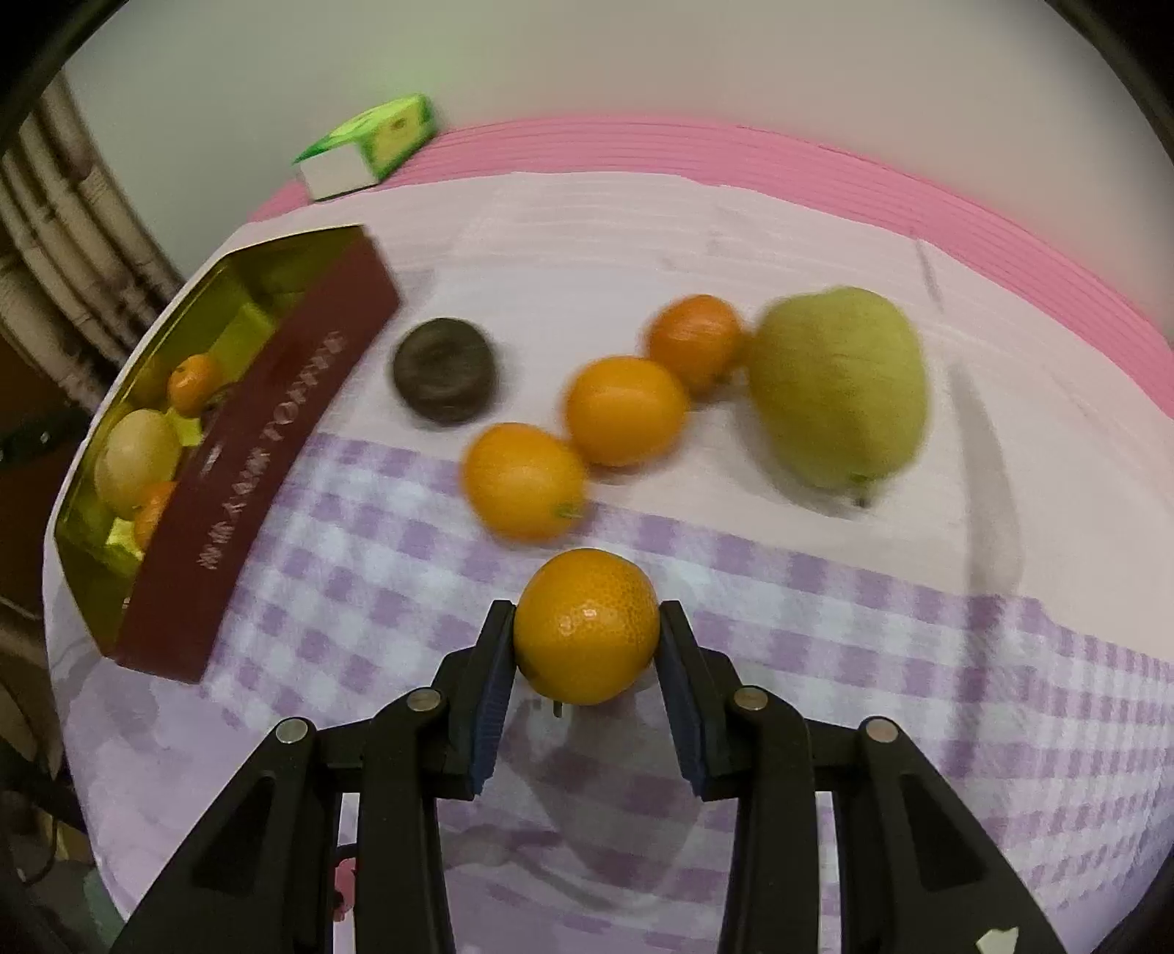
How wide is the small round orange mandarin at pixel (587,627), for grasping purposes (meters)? Looks like 0.035 meters.
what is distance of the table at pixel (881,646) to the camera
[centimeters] Somewhere near 11.8 centimeters.
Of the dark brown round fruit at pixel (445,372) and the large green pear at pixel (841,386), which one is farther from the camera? It would be the dark brown round fruit.
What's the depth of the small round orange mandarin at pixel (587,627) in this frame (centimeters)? Roughly 9.8 centimeters from the viewpoint.
